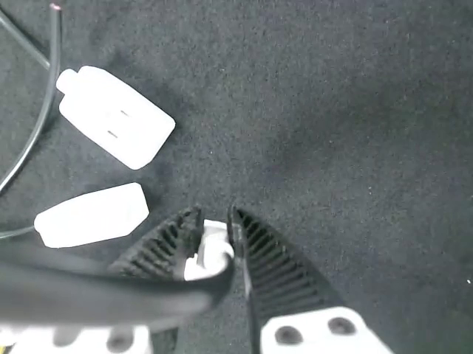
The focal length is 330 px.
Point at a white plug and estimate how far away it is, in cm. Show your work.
Pixel: (111, 113)
Edge pixels: (60, 75), (159, 149)
Apparent size = √((159 − 60)² + (149 − 75)²) = 124 px
Real size ≈ 6.1 cm
Distance = focal length × real size / apparent size = 330 × 6.1 / 124 = 16.2 cm
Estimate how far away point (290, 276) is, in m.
0.093
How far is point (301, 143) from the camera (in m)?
0.177
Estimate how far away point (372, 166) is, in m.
0.178
